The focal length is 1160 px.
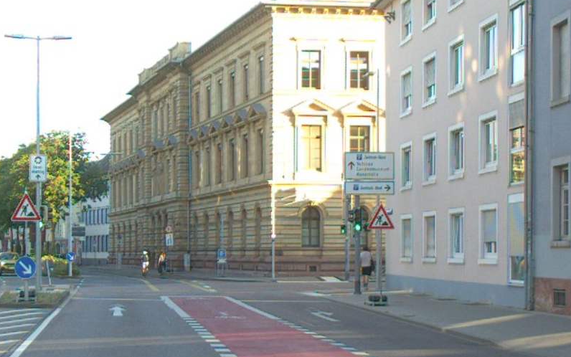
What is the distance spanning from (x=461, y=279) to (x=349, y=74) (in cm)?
3742

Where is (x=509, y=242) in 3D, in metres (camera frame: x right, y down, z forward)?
(6.38, 1.78, 33.83)

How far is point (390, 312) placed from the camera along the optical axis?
31.3 metres

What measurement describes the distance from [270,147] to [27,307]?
45.3 m

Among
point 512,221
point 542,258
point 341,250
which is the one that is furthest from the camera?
point 341,250

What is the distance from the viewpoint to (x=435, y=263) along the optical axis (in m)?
41.3

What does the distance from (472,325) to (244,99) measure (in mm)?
54885

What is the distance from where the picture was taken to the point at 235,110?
7941 centimetres

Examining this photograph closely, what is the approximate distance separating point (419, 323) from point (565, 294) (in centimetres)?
491

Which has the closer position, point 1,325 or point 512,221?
point 1,325

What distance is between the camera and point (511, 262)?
33768mm

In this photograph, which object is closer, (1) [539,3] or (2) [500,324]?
(2) [500,324]

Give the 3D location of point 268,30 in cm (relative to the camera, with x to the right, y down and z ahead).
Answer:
(-112, -895, 7467)

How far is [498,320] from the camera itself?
26359 mm

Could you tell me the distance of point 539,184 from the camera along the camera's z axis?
31615 mm

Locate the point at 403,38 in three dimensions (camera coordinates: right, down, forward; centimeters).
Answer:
(451, -514, 4580)

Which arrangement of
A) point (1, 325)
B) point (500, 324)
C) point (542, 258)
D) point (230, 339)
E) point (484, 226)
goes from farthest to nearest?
point (484, 226) → point (542, 258) → point (500, 324) → point (1, 325) → point (230, 339)

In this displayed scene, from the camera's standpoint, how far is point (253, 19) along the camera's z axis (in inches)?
3031

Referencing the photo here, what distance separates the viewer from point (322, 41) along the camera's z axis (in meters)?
74.2

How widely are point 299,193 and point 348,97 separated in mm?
6573

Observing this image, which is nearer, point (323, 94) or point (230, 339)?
point (230, 339)

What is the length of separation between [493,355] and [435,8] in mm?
24914

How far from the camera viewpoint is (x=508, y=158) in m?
33.9
